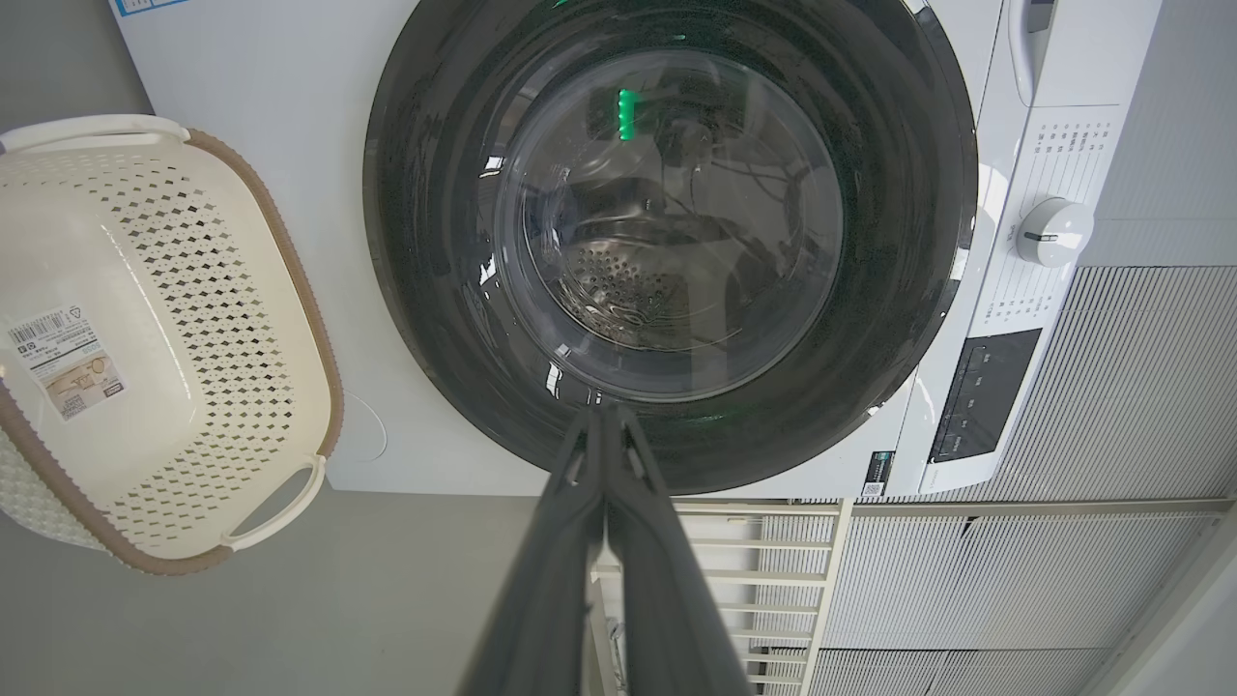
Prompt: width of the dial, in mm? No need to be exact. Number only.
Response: 51

